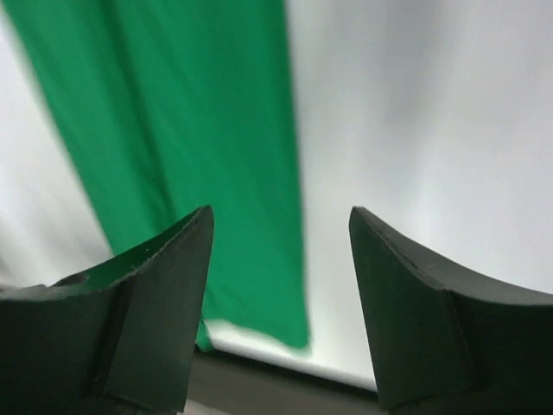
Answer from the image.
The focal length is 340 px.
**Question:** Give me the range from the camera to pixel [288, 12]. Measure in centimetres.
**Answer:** Roughly 18.4 centimetres.

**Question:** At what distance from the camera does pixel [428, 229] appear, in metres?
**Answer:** Somewhere near 0.209 metres.

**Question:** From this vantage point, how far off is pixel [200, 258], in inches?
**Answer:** It's about 4.5 inches away.

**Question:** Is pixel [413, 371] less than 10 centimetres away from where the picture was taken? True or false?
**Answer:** true

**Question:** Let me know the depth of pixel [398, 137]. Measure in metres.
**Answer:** Maybe 0.192 metres.

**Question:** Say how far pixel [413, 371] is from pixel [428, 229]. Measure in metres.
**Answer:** Best guess: 0.149 metres.

